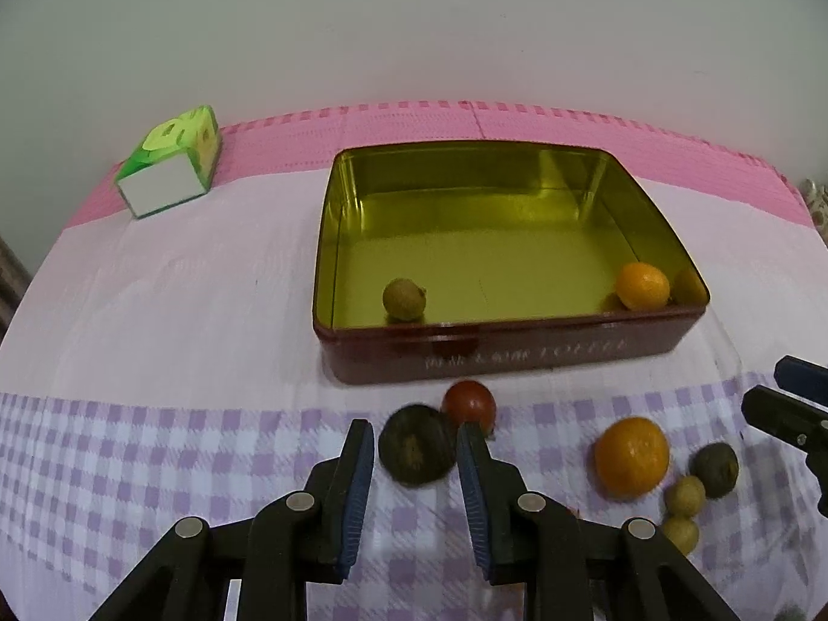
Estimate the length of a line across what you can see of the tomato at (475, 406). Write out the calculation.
Physical size ≈ 2.7 cm
Endpoints: (444, 396), (496, 413)
Size in pixels = √((496 − 444)² + (413 − 396)²) = 55 px
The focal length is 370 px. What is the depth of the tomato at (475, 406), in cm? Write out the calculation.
Distance from the camera = focal length × physical size ÷ size in pixels = 370 × 2.7 ÷ 55 = 18.2 cm
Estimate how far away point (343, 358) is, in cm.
18.3
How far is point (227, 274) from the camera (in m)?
0.260
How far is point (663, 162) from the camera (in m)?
0.353
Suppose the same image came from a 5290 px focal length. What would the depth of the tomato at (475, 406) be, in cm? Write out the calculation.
Distance from the camera = focal length × physical size ÷ size in pixels = 5290 × 2.7 ÷ 55 = 259.7 cm
